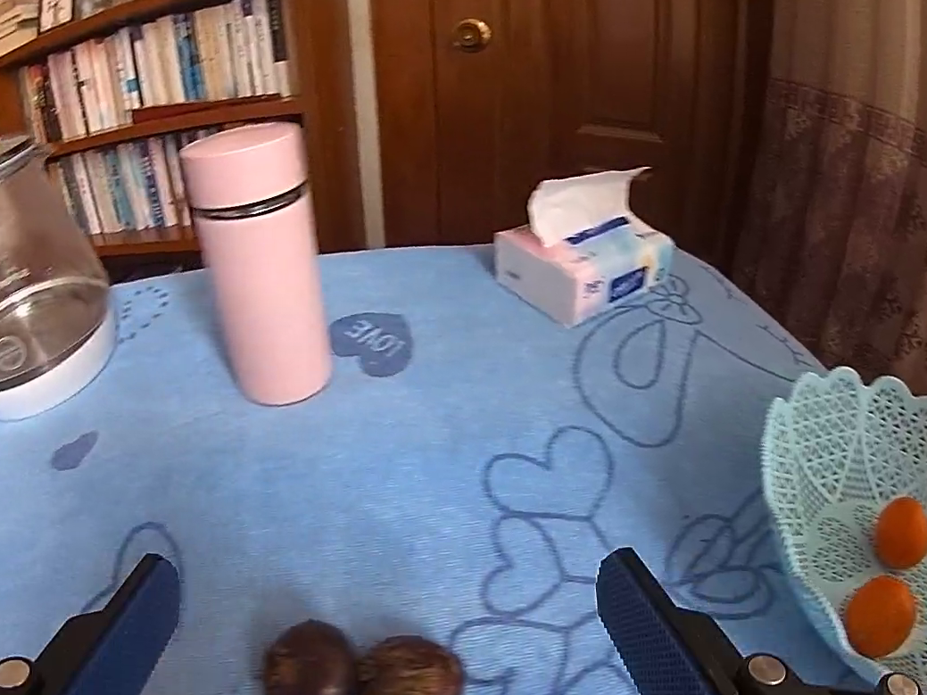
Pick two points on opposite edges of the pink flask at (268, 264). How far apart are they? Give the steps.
Physical size ≈ 6.0 cm
Endpoints: (210, 272), (316, 258)
Apparent size = √((316 - 210)² + (272 - 258)²) = 107 px
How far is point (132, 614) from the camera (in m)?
0.09
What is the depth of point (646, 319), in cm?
38.4
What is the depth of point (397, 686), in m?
0.18
